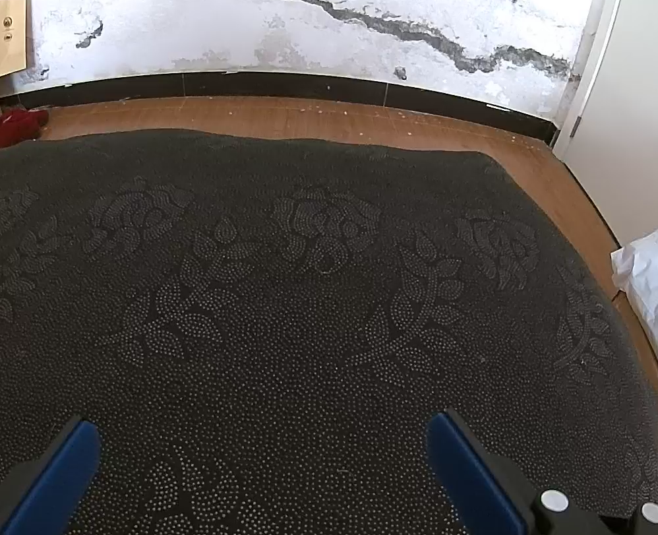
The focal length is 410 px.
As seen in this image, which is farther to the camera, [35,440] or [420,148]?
[420,148]

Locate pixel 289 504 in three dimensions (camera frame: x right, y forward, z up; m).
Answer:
(-0.017, 0.183, -0.122)

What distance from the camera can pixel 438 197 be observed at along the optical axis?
383 millimetres

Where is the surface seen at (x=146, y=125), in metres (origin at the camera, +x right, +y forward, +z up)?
(-0.625, 1.270, 0.520)

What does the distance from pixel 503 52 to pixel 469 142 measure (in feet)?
1.40

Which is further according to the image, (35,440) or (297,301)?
(297,301)

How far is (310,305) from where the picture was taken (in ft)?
0.90

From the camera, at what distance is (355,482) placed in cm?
19.6

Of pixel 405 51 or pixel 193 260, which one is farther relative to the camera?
pixel 405 51

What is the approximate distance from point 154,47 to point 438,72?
1.09 meters

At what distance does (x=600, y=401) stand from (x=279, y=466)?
24.7 centimetres

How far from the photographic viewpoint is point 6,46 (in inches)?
39.15

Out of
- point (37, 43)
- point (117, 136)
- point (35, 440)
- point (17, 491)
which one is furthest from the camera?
point (37, 43)

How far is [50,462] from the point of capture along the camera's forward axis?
0.07 metres

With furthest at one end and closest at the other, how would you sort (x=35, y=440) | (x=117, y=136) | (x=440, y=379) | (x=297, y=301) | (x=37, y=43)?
(x=37, y=43) → (x=117, y=136) → (x=297, y=301) → (x=440, y=379) → (x=35, y=440)

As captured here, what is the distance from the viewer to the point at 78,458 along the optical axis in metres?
0.08

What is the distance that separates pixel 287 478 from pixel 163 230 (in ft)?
0.70

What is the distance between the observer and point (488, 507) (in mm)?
71

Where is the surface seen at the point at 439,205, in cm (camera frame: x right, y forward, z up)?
(10.6, 37.5, 6.0)

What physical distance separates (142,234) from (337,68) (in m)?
1.35

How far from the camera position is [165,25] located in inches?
47.97

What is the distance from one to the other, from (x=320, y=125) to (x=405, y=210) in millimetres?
1094

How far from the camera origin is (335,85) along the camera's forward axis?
1457mm
